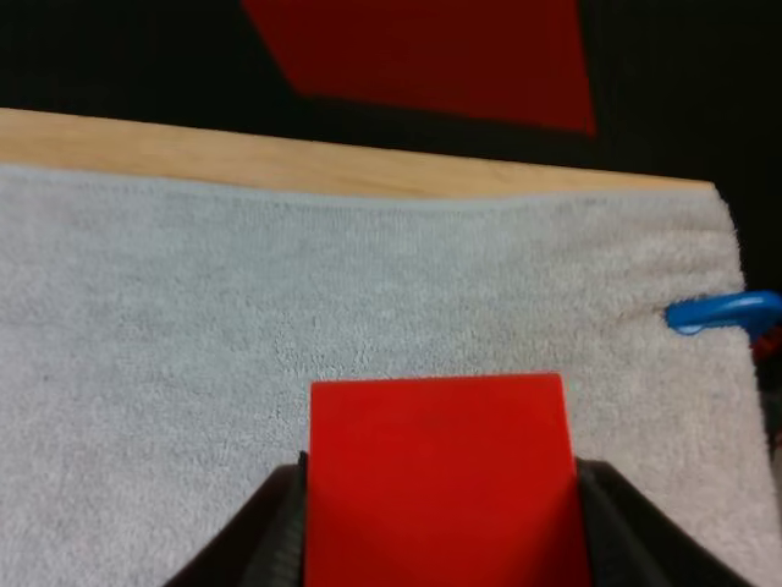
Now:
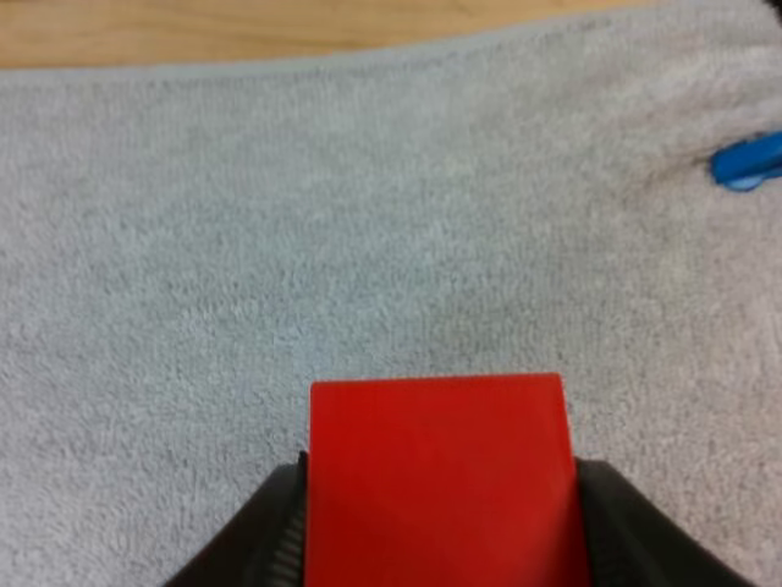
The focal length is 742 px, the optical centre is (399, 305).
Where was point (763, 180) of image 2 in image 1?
[701, 328]
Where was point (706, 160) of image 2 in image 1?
[662, 309]
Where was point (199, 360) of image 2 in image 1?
[293, 405]
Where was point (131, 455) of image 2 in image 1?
[241, 466]
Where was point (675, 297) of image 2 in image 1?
[630, 405]
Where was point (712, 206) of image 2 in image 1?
[663, 342]
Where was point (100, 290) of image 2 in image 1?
[229, 347]
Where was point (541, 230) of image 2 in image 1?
[541, 344]
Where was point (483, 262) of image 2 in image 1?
[498, 361]
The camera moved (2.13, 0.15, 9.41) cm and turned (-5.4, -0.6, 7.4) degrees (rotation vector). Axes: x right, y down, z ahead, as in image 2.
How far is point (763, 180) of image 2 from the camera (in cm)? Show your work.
In image 1: (701, 328)
Lens distortion: small
With the camera's turn undone = (701, 328) rotated by (5.4, 0.6, -7.4) degrees = (707, 218)
Disparity in x = 707 - 763 = -56 px
Pixels from centre = 707 - 399 = 308 px
Depth = (focal length * move right - pixels from centre * move ahead) / disparity = (742 * 2.13 - 308 * 9.41) / (-56) = (1580.46 - 2898.28) / (-56) = -1317.82 / (-56) = 23.5 cm
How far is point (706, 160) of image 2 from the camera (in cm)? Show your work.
In image 1: (662, 309)
Lens distortion: small
With the camera's turn undone = (662, 309) rotated by (5.4, 0.6, -7.4) degrees = (666, 204)
Disparity in y = 204 - 160 = 44 px
Pixels from centre = 204 - 305 = -101 px
Depth = (focal length * move down - pixels from centre * move ahead) / disparity = (742 * 0.15 - (-101) * 9.41) / 44 = (111.3 - (-950.41)) / 44 = 1061.71 / 44 = 24.1 cm
